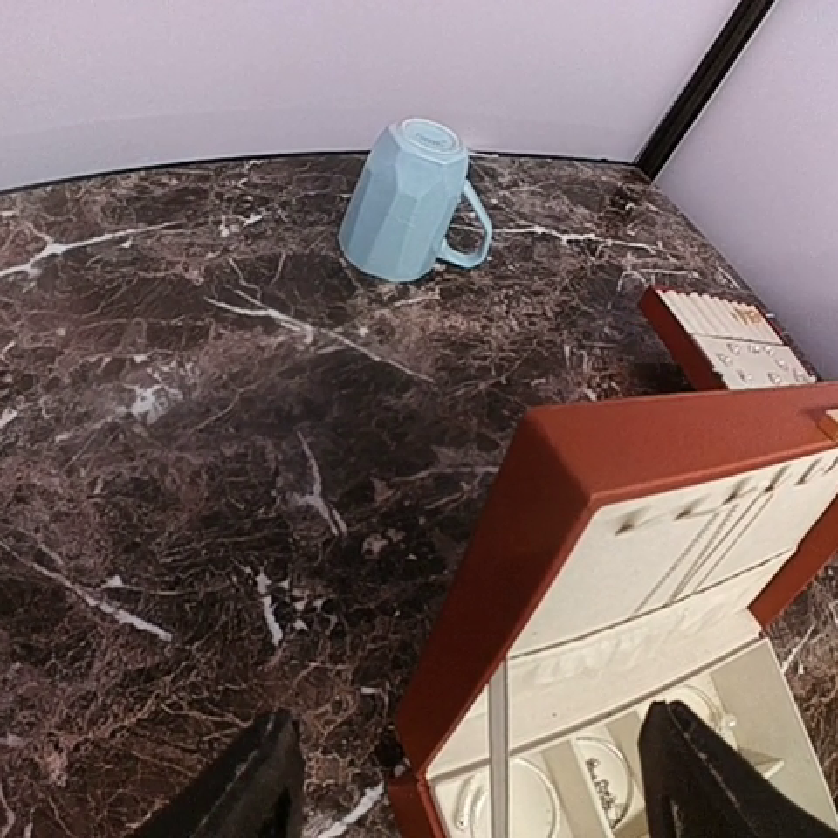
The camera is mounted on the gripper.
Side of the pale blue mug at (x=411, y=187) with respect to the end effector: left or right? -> Left
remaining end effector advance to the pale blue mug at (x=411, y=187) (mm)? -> About 363 millimeters
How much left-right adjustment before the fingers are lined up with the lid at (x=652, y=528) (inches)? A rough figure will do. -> 2 inches right
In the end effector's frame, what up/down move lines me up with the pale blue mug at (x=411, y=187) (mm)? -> 75 millimeters up
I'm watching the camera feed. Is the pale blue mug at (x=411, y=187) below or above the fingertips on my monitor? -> Above
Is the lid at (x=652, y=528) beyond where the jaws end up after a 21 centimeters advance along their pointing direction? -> No
